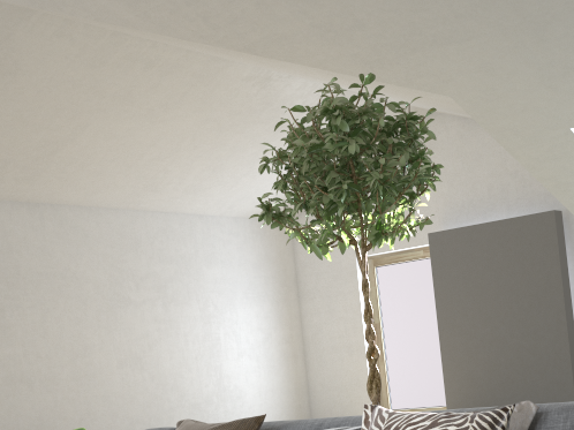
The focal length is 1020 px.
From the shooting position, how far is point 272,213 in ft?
13.8

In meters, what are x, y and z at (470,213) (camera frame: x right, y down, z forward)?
(2.13, -0.02, 11.78)

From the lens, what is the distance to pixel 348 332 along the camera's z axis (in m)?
12.8

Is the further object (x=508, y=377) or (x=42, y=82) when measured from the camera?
(x=508, y=377)

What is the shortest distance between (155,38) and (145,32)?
630 mm

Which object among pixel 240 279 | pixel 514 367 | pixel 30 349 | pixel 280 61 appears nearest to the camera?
pixel 280 61

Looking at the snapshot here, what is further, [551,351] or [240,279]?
[240,279]

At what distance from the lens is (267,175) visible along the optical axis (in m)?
12.0

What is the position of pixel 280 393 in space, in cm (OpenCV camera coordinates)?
(-8, 224, 1277)

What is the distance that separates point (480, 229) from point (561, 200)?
95.0 inches

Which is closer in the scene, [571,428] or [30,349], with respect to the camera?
[571,428]

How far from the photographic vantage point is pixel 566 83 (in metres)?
7.35

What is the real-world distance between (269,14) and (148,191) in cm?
439

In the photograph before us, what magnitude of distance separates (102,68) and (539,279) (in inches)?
198

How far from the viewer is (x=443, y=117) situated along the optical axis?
12.1 metres

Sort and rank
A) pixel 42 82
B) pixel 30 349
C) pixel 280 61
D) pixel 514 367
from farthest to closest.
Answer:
pixel 514 367
pixel 30 349
pixel 42 82
pixel 280 61

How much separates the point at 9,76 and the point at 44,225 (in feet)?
7.67

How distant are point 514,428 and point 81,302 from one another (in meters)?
8.14

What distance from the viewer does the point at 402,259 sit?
12571mm

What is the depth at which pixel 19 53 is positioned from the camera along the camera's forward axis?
27.3 feet

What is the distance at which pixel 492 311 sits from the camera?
36.6ft

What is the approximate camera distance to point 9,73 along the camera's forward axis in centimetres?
850

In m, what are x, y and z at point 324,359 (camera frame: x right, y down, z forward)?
(0.48, 1.85, 13.05)
